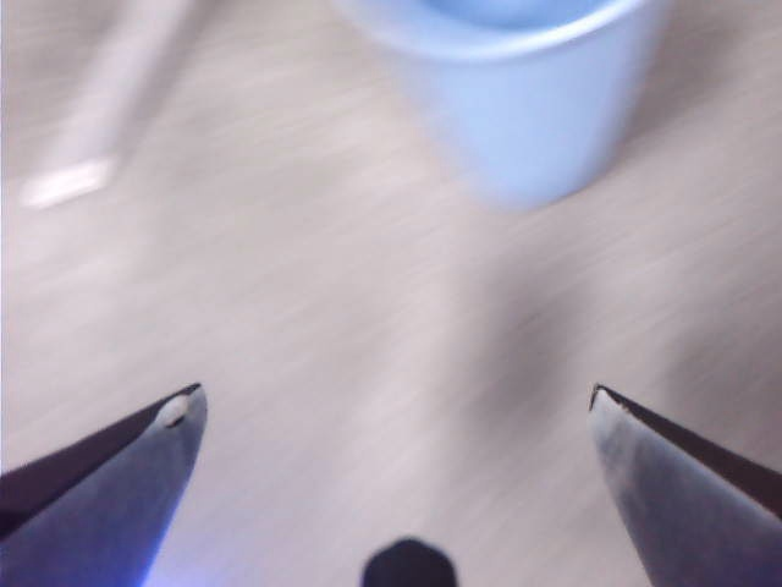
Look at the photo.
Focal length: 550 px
So is the cup located at [526, 87] left of the fingers, or right of them?
a. left
b. right

b. right

Checking: how far is the cup located at [526, 87] from my camera right now?
a. 15.7 cm
b. 11.2 cm
c. 22.1 cm

a. 15.7 cm

Tell me whether the hand should shift up or down, as the wrist camera sees it, to point at the cup located at [526, 87].
a. down
b. up

b. up

